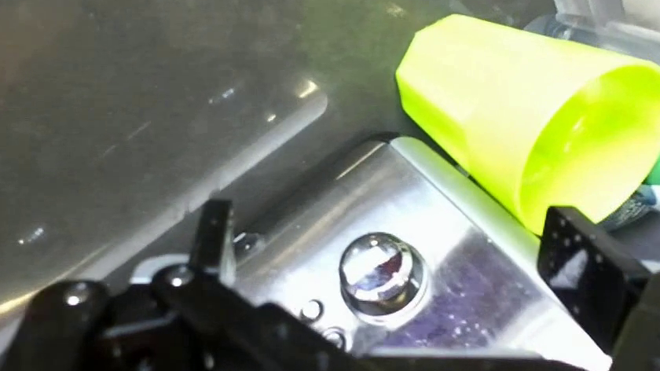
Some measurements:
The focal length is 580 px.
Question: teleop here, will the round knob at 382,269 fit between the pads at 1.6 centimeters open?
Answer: No.

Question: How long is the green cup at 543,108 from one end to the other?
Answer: Approximately 12.9 centimeters.

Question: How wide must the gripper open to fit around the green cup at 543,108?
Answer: Approximately 7.8 centimeters.

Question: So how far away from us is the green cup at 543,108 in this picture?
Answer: Approximately 23.4 centimeters.

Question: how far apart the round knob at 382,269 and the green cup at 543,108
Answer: Approximately 9.4 centimeters.

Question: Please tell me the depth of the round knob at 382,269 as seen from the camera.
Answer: Approximately 24.8 centimeters.

